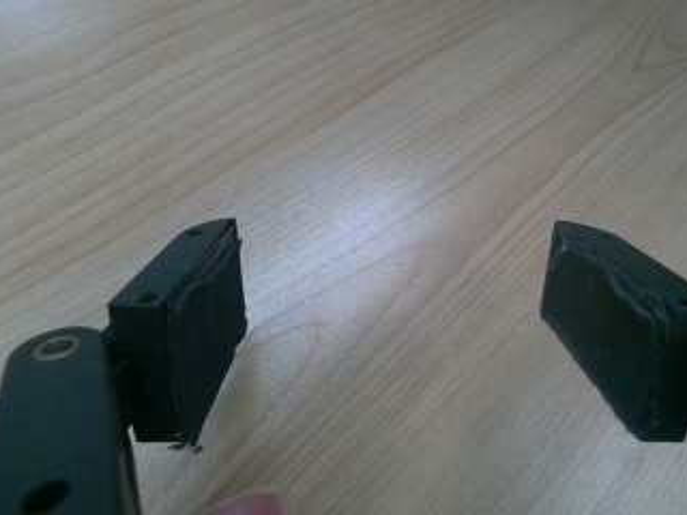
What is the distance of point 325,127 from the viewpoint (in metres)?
0.16

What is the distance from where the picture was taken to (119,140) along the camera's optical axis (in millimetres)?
147

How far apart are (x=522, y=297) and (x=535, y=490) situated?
0.05 m

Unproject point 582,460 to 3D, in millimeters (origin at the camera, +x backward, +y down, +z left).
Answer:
(-117, 52, -62)

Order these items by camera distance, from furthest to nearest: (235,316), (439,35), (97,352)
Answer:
(439,35), (235,316), (97,352)

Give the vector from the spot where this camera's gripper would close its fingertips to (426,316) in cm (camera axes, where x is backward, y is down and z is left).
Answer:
(-2.4, 2.1, -1.4)

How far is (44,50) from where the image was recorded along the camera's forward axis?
0.16 m

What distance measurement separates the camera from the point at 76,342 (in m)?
0.07

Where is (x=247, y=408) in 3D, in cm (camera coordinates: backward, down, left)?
(-11.5, 3.7, 2.3)

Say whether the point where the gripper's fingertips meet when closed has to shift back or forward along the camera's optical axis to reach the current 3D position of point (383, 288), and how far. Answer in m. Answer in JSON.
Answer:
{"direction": "forward", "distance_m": 0.026}

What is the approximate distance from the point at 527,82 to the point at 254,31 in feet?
0.35

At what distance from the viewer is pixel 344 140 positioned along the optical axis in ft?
0.52

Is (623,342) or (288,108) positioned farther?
(288,108)

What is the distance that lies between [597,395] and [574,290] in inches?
2.12

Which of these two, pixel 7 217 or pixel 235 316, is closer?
pixel 235 316

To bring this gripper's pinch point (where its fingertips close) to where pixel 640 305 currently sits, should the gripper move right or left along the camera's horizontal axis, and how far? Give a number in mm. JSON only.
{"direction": "right", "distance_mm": 37}

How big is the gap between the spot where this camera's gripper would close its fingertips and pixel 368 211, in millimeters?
39

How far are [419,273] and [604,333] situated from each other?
2.42 inches

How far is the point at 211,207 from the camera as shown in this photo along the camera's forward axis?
0.459ft

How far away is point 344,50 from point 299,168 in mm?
60

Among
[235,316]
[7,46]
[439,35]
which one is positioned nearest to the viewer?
[235,316]

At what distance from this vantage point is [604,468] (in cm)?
11.6

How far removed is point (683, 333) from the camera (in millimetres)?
66

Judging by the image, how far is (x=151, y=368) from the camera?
2.86 inches

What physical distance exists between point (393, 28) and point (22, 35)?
0.13 meters

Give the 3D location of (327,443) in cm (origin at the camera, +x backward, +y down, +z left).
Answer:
(-11.3, 4.5, 0.4)

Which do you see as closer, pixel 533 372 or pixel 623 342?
pixel 623 342
